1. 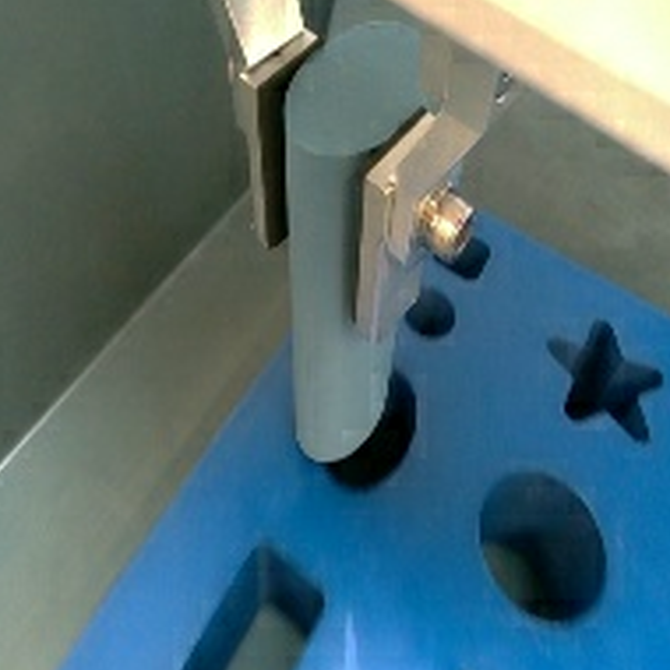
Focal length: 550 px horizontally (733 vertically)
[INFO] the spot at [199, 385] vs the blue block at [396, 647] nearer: The blue block at [396, 647].
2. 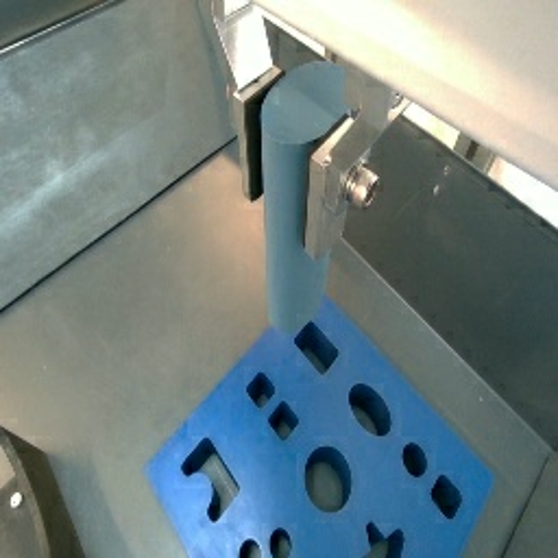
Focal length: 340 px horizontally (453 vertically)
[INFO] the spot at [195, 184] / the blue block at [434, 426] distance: 41 centimetres.
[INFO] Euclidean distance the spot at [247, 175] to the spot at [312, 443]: 23 centimetres.
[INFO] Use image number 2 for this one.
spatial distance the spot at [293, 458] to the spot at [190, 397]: 14 centimetres.
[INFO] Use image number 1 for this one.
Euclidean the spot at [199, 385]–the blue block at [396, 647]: 14 centimetres.
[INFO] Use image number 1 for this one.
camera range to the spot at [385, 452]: 23 centimetres.
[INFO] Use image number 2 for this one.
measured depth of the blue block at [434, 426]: 32 centimetres.
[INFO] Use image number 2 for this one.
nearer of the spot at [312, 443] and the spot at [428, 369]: The spot at [312, 443].
